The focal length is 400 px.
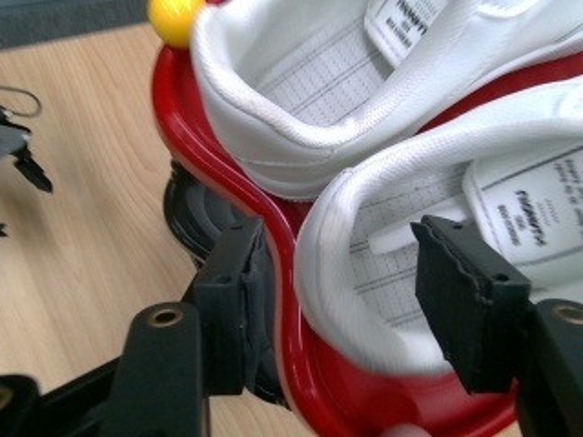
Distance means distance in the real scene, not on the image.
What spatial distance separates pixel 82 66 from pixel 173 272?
315 mm

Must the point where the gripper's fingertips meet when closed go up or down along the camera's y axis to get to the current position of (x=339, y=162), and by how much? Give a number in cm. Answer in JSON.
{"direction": "up", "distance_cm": 2.9}

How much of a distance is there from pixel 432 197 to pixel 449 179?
0.033ft

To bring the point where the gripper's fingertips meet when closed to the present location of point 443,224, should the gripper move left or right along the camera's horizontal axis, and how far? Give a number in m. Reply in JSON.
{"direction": "right", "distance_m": 0.023}

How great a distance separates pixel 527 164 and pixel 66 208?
1.658 feet

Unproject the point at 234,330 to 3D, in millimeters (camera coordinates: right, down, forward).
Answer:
(-11, 21, 75)

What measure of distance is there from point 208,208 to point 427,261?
364mm

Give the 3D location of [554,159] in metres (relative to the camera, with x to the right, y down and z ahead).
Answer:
(0.097, -0.022, 0.141)

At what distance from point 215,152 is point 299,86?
61mm

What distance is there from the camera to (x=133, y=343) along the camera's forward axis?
0.062 metres

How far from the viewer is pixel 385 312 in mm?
173

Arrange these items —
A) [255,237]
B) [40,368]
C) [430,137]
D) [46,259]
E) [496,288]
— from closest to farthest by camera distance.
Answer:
[496,288]
[255,237]
[430,137]
[40,368]
[46,259]

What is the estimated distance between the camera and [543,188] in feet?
0.474

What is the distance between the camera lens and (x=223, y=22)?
0.147 m

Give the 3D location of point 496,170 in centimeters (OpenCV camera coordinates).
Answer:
(7.9, -1.9, 15.0)

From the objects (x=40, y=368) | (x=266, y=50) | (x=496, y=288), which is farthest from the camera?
(x=40, y=368)

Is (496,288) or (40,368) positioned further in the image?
(40,368)

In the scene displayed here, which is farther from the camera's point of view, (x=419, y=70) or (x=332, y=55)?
(x=332, y=55)

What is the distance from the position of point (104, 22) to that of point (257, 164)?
0.960m

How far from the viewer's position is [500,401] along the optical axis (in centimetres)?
18.8

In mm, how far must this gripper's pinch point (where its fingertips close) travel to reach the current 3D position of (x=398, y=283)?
74

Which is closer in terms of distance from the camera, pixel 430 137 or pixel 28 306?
pixel 430 137

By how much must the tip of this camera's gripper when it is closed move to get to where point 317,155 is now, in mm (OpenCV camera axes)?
(-4, -30, 39)

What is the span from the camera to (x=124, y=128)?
544mm

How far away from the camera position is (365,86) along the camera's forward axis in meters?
0.196

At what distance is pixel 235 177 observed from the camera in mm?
223

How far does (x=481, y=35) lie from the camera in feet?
0.442
